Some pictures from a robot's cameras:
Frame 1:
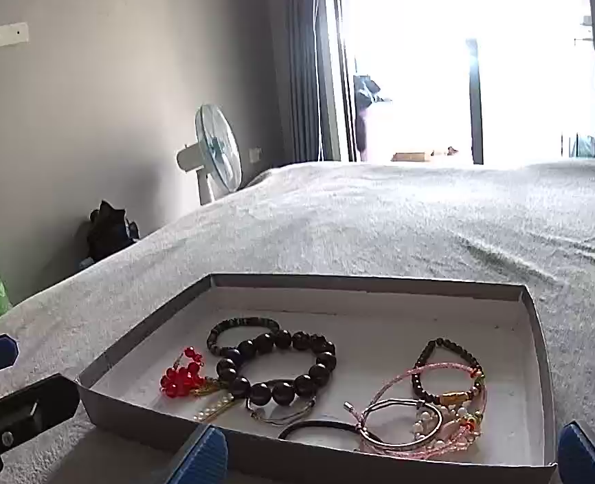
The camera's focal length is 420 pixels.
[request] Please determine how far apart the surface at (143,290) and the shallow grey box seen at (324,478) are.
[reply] 0.382 m
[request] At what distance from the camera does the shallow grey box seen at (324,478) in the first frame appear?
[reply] 0.181 m
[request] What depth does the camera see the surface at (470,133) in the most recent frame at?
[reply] 2.461 m
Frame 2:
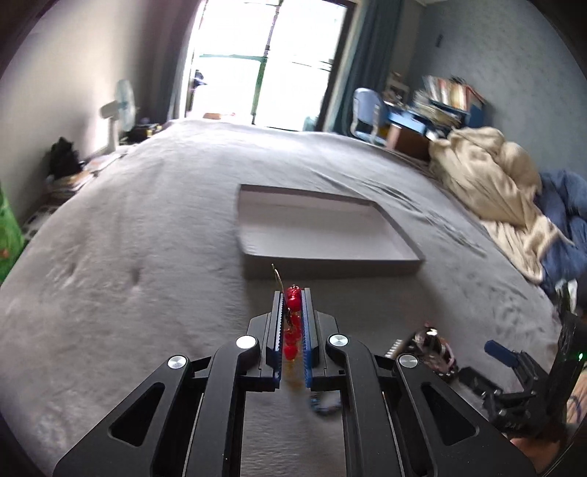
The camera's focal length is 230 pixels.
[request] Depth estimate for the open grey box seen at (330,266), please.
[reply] 0.273 m
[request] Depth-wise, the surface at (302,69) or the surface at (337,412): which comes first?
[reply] The surface at (337,412)
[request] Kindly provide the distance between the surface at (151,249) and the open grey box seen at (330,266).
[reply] 0.231 m
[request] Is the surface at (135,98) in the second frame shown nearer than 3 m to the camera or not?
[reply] Yes
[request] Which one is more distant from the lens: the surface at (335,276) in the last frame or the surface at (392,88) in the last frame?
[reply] The surface at (392,88) in the last frame
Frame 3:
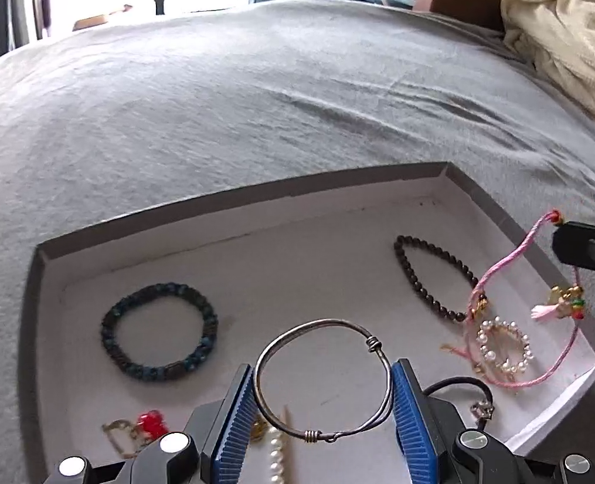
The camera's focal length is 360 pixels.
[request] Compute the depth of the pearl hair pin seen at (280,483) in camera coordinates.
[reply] 0.126 m
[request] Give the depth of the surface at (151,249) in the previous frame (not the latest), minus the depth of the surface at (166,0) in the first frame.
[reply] -1.553 m
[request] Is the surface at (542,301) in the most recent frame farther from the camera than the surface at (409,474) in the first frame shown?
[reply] Yes
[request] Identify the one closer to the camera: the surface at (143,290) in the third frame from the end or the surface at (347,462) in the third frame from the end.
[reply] The surface at (347,462) in the third frame from the end
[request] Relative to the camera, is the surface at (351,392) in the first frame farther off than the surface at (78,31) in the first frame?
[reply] No
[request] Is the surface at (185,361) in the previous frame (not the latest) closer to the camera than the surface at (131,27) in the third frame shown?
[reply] Yes
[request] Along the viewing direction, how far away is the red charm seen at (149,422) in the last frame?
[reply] 0.125 m
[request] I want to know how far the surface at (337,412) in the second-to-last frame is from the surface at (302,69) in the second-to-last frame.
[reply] 2.906 m
